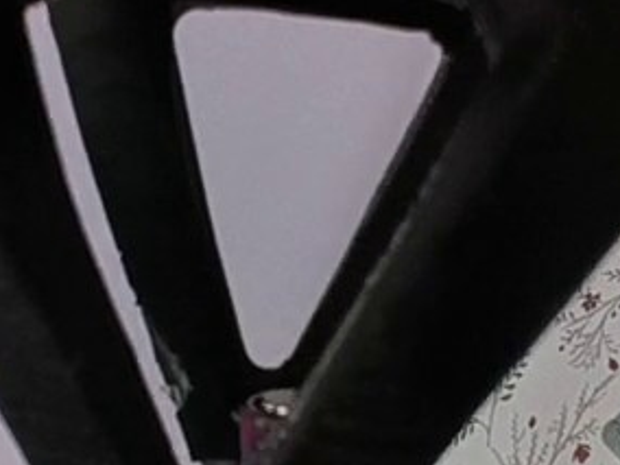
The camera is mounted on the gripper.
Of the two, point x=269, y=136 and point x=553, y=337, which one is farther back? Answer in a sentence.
Point x=269, y=136 is the farther one.
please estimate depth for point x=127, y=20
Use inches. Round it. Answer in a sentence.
The camera is 3 inches from point x=127, y=20.
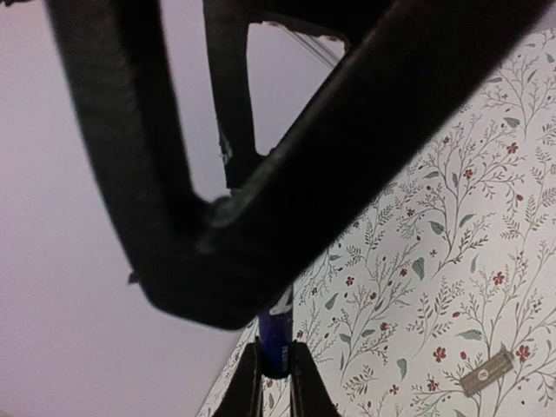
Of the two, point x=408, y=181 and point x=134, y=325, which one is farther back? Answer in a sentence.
Point x=134, y=325 is the farther one.
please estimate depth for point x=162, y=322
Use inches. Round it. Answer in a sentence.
The camera is 22 inches from point x=162, y=322.
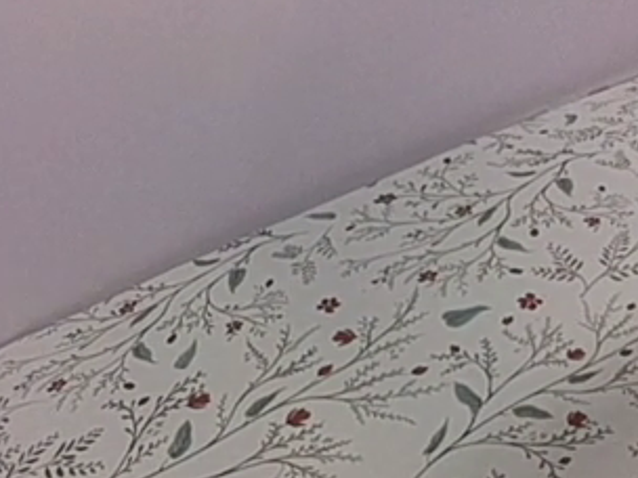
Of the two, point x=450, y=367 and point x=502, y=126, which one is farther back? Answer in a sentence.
Point x=502, y=126 is the farther one.
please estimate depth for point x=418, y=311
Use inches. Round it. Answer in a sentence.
The camera is 19 inches from point x=418, y=311.
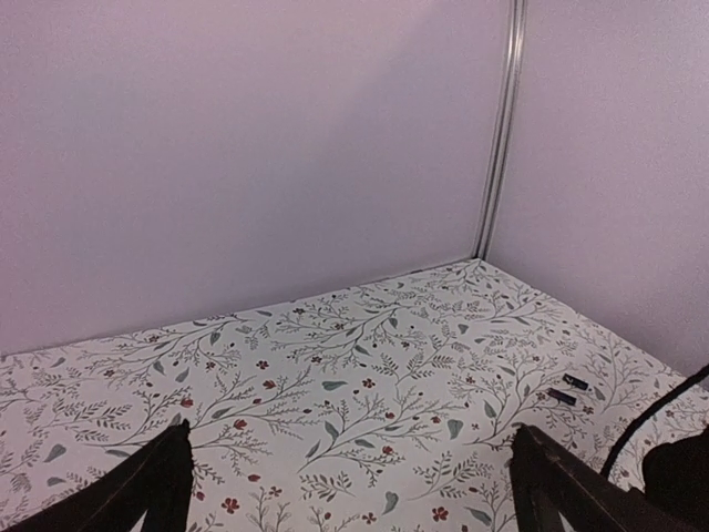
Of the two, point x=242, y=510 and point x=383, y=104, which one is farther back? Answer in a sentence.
Point x=383, y=104 is the farther one.
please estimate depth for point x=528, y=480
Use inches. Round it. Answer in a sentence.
The camera is 3 inches from point x=528, y=480.
